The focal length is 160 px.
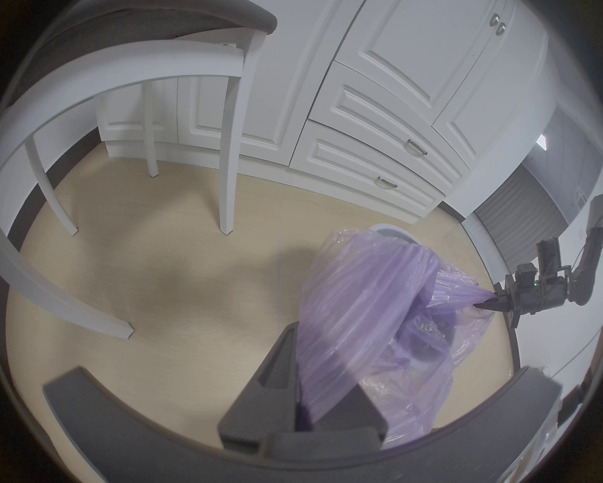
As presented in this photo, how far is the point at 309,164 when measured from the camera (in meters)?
0.55

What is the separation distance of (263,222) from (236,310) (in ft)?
0.86

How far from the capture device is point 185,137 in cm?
41.2

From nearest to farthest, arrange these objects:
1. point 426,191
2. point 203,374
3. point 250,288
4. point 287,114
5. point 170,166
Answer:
point 203,374 < point 250,288 < point 287,114 < point 170,166 < point 426,191

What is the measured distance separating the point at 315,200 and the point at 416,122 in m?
0.47

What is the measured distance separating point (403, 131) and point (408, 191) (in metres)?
0.31

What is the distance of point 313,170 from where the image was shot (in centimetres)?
57.0

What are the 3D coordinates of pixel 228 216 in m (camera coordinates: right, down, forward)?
(-0.174, -0.062, 0.367)

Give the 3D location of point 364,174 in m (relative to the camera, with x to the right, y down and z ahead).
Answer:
(0.246, -0.266, 0.585)

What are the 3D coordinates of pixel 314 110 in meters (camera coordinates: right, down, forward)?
(0.038, -0.383, 0.395)

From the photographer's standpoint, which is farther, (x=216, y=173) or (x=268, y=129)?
(x=216, y=173)

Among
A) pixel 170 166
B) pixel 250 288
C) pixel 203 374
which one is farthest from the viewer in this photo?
pixel 170 166

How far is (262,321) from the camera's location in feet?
1.06

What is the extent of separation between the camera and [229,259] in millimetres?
379

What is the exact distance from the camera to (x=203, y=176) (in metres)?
0.50

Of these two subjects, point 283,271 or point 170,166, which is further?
point 170,166

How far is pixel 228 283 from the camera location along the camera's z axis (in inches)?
13.56

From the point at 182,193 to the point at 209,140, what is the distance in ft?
0.64

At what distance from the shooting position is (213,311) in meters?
0.30

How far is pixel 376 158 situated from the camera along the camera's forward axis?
52.7 centimetres

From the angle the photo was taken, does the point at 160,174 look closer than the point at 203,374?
No

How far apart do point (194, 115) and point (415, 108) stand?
0.70m

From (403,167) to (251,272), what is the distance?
0.66 m
